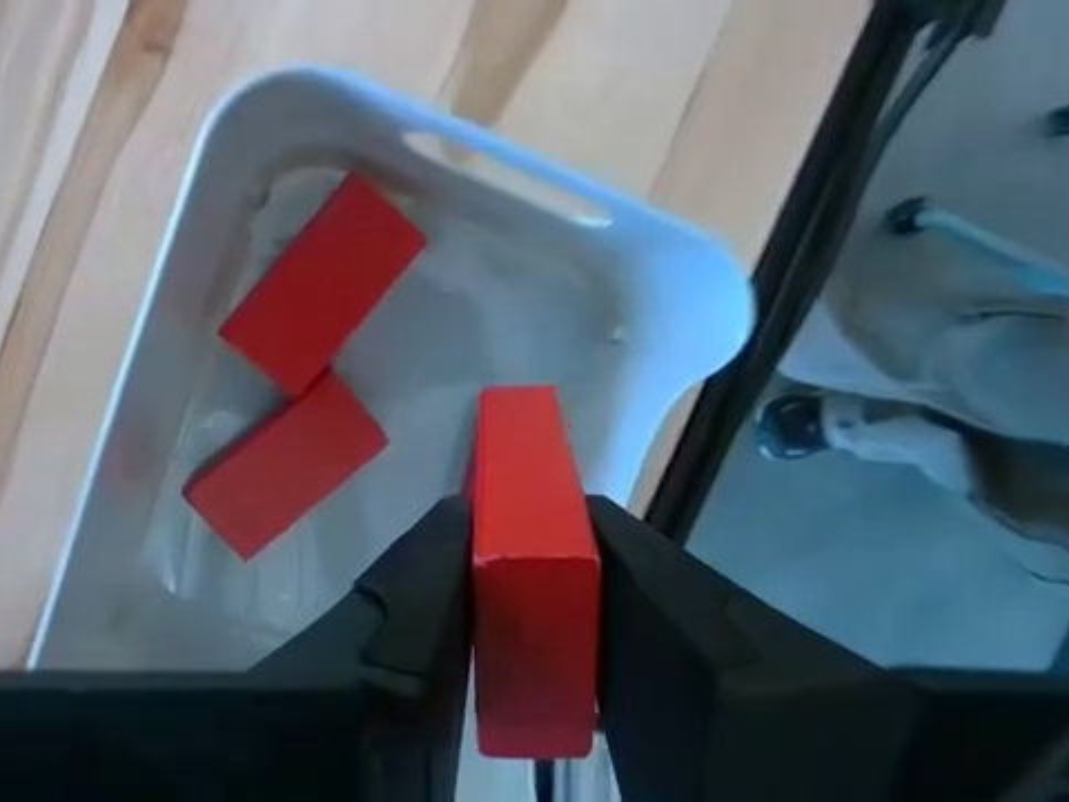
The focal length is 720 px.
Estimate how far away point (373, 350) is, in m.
0.244
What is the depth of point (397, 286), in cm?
24.3
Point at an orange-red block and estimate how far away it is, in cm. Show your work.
Pixel: (295, 457)
Edge pixels: (209, 526), (359, 404)
Size in the image = √((359 - 209)² + (526 - 404)²) = 193 px
Real size ≈ 6.1 cm
Distance from the camera = focal length · real size / size in the image = 720 · 6.1 / 193 = 22.8 cm
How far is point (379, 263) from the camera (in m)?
0.211
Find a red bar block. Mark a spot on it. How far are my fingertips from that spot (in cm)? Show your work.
Where the fingertips would meet: at (532, 534), depth ≈ 11.0 cm
Red bar block: at (533, 538), depth ≈ 8.7 cm
Forward = object depth - fingertip depth = 8.7 - 11.0 = -2.3 cm
Right of the fingertips ≈ -0.2 cm
Down from the fingertips ≈ -0.3 cm
Total distance = √(forward² + right² + down²) = √((-2.3)² + (-0.2)² + (-0.3)²) = 2.3 cm
